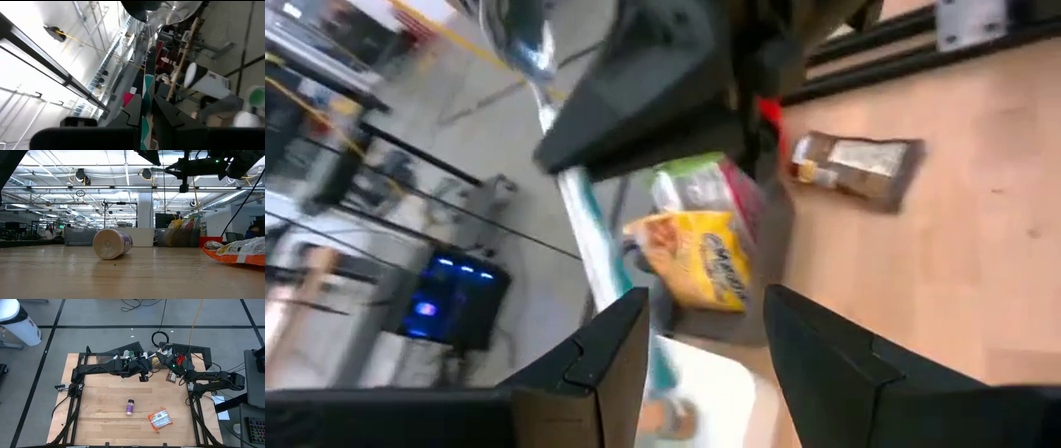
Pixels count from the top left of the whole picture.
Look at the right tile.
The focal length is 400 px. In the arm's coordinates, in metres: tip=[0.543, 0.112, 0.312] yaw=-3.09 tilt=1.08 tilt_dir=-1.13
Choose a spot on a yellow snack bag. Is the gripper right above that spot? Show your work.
Yellow snack bag: at (704, 257)
Going straight down, the gripper lands at: (907, 433)
Gap right in the image ≈ -0.118 m
Gap up in the image ≈ 0.155 m
Image right, in the arm's axes = (cos(yaw), sin(yaw)) = (cos(-3.09), sin(-3.09)) = (-0.999, -0.052)
Image up, in the arm's axes = (-sin(yaw), cos(yaw)) = (0.052, -0.999)
Move = gap right * image right + gap up * image up = -0.118 * (-0.999, -0.052) + 0.155 * (0.052, -0.999) = (0.126, -0.149) m
New position = tip + move = (0.543, 0.112) + (0.126, -0.149) = (0.669, -0.037) m
Length of the move = sqrt(0.126^2 + (-0.149)^2) = 0.195 m
Lined up (within 0.02 m)? 0.195 >= 0.02, so no
